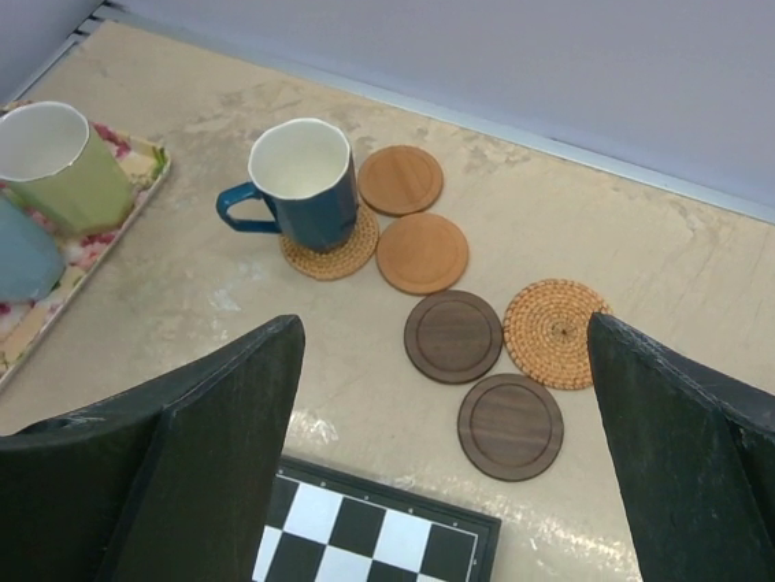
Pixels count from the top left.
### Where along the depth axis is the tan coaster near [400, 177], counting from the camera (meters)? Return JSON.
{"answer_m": 0.57}

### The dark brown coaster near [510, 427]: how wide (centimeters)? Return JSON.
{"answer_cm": 9}

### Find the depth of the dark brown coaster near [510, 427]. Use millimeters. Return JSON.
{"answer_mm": 458}

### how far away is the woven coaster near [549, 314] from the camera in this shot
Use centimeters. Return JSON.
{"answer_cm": 51}

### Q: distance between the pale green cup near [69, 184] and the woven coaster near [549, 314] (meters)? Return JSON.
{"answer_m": 0.43}

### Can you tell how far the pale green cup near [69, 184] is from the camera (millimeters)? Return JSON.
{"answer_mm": 448}

